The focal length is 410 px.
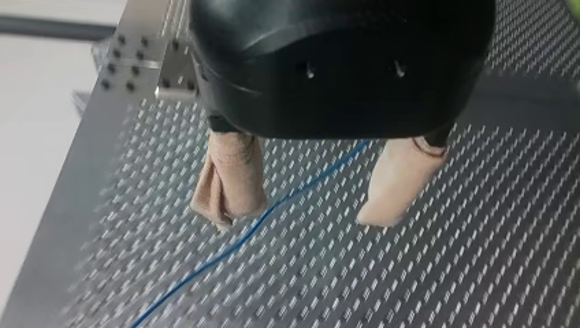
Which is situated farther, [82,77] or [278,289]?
[82,77]

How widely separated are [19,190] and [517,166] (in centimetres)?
56.8

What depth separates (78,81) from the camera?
0.541 m

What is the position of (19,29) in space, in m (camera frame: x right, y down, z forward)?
(-0.388, -0.208, 0.585)

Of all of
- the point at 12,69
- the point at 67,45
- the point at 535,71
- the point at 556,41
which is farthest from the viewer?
the point at 556,41

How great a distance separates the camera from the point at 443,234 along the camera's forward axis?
0.445m

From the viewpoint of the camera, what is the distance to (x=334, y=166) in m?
0.473

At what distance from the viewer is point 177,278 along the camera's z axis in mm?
380

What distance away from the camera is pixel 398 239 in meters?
0.434

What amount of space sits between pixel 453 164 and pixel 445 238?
4.32 inches

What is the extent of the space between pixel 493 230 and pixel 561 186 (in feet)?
0.427

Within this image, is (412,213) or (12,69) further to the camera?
(12,69)

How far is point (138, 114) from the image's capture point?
1.634 ft

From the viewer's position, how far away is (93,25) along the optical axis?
61.5 cm

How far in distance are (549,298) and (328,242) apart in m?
0.226

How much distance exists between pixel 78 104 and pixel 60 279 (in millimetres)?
245

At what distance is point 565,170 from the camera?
20.82 inches

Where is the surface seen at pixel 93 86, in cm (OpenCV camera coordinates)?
(-24.7, -11.1, 51.4)

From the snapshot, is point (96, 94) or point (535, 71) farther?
point (535, 71)

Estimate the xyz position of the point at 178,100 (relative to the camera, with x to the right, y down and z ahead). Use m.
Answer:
(-0.145, -0.096, 0.519)

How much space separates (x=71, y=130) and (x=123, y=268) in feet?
0.685

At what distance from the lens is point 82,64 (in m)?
0.560

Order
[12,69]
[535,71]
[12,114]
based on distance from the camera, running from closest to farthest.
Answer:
1. [12,114]
2. [12,69]
3. [535,71]
